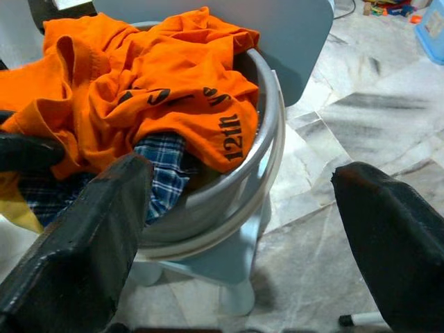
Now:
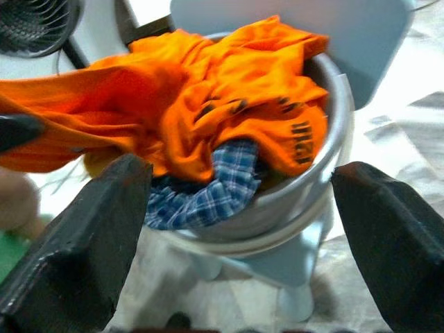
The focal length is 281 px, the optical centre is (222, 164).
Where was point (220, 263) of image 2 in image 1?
[160, 268]
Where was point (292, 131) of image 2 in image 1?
[220, 125]
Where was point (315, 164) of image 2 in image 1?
[248, 159]
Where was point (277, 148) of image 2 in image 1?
[205, 142]
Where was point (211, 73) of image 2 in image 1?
[135, 62]
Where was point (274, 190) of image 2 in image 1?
[205, 187]
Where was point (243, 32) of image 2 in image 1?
[172, 22]
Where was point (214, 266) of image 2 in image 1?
[153, 271]
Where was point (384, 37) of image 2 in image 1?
[308, 35]
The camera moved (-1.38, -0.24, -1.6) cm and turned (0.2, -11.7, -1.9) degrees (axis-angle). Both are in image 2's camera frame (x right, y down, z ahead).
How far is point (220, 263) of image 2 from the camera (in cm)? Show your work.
Same point in image 1: (160, 268)
Lens distortion: small
Without the rotation = (160, 268) rotated by (-0.2, 11.7, 1.9) degrees = (215, 265)
Disparity in x = 215 - 220 = -5 px, too small to triangulate
Estimated depth ≈ 81.6 cm
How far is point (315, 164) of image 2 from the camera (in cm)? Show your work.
Same point in image 1: (248, 159)
Lens distortion: small
Without the rotation = (248, 159) rotated by (-0.2, 11.7, 1.9) degrees = (308, 162)
Disparity in x = 308 - 315 = -7 px, too small to triangulate
Estimated depth ≈ 28.0 cm
